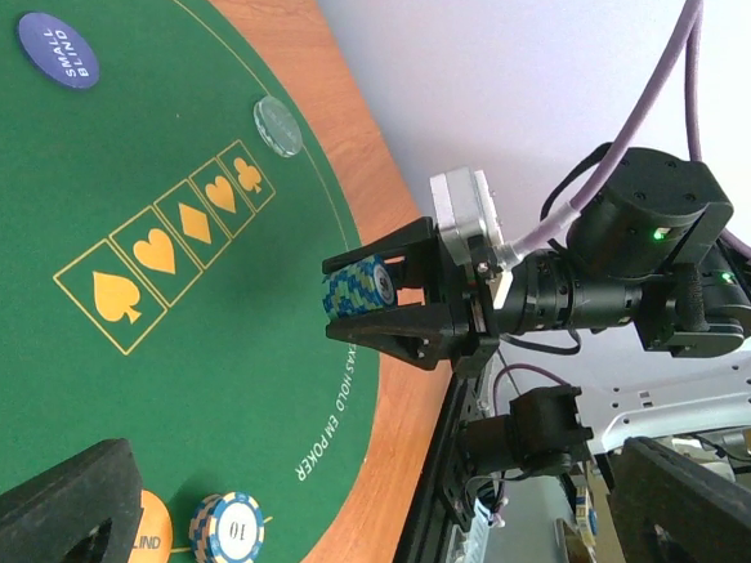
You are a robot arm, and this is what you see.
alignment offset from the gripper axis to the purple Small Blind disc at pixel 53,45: Left by 19.0 centimetres and up by 7.7 centimetres
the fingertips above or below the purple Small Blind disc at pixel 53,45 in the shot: Below
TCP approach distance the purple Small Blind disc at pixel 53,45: 25.5 centimetres
